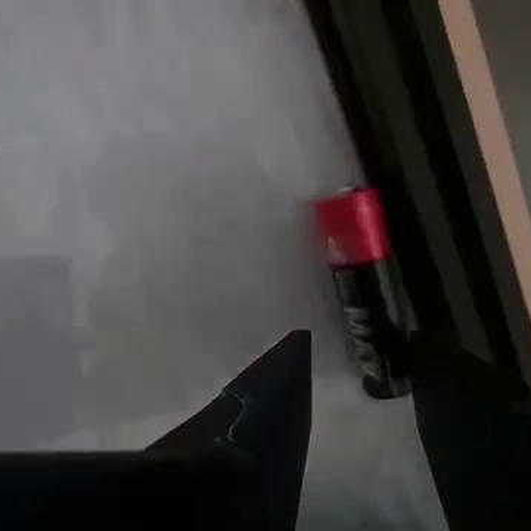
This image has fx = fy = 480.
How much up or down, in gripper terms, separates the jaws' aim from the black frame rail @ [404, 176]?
Up: 3.7 centimeters
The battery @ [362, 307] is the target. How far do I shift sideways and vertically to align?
Right: 0.1 centimeters and up: 0.7 centimeters
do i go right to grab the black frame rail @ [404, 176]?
Yes
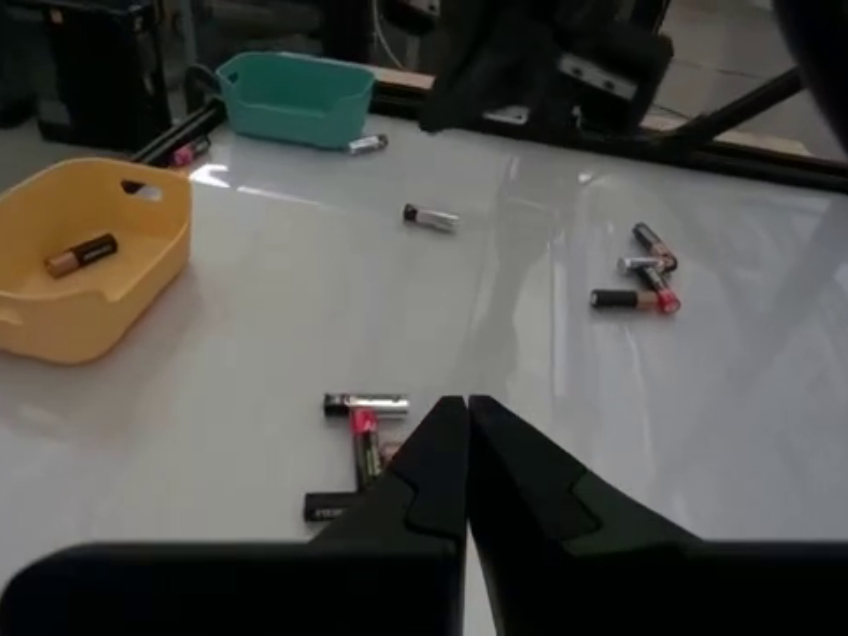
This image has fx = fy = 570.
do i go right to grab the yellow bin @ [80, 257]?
No
